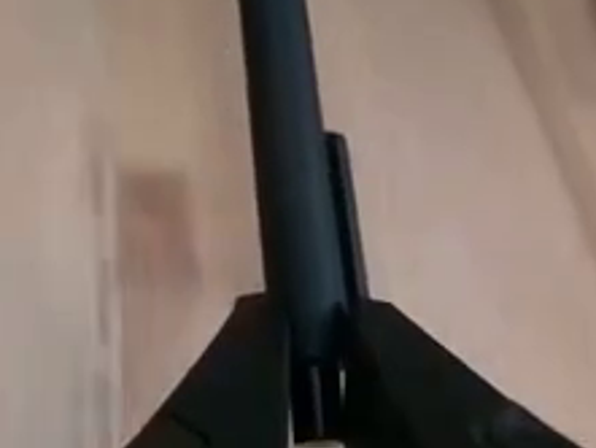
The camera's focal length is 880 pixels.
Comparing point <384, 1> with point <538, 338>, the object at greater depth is point <384, 1>.
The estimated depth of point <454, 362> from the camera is 86 mm.
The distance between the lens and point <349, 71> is 176 mm.
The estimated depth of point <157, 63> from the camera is 171 mm.
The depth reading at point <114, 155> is 156 mm.
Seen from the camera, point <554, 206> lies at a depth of 162 mm.
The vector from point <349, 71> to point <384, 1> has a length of 24 mm.
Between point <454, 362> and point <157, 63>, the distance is 105 mm.
